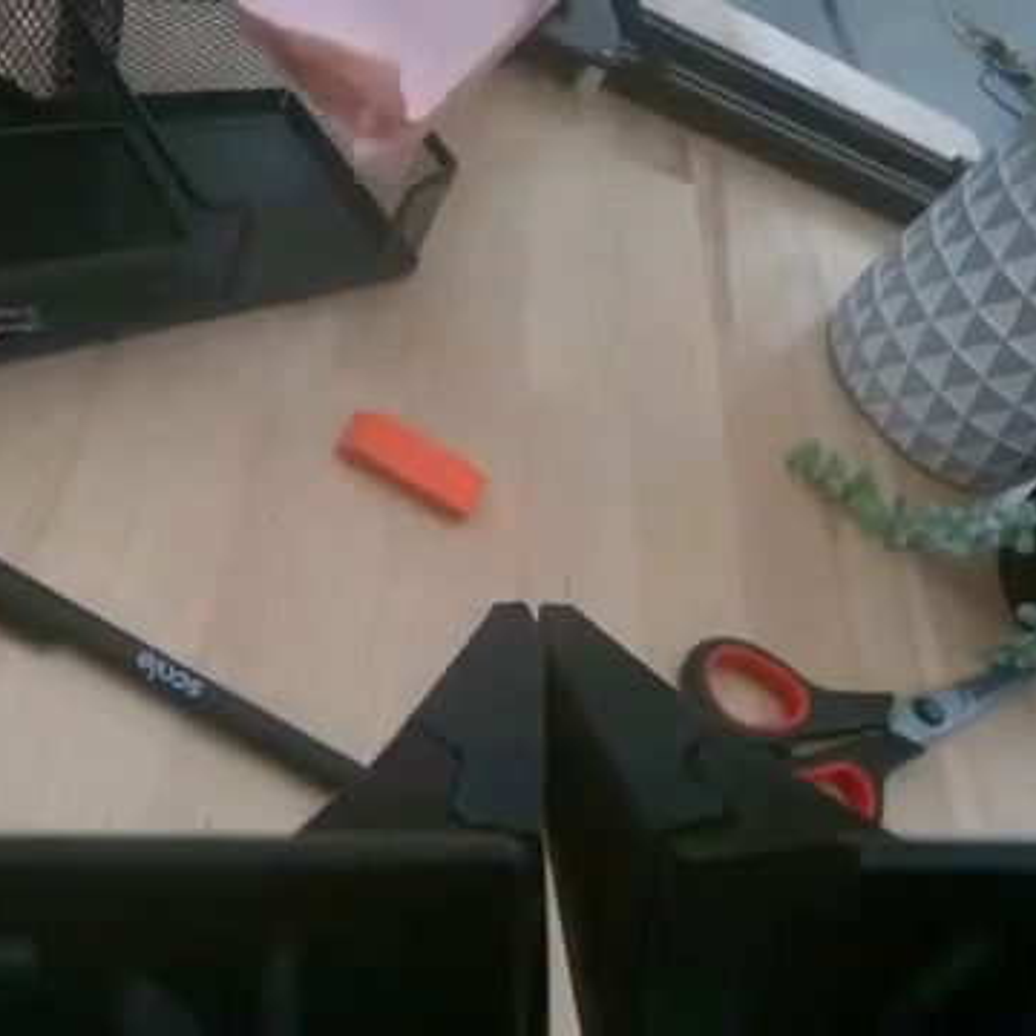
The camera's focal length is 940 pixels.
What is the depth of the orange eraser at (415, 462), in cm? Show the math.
Real size ≈ 4.8 cm
Endpoints: (350, 428), (477, 496)
Apparent size = √((477 − 350)² + (496 − 428)²) = 144 px
Distance from the camera = focal length × real size ÷ apparent size = 940 × 4.8 ÷ 144 = 31.3 cm
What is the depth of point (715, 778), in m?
0.067
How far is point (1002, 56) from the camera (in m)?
3.473
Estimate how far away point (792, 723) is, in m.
0.312
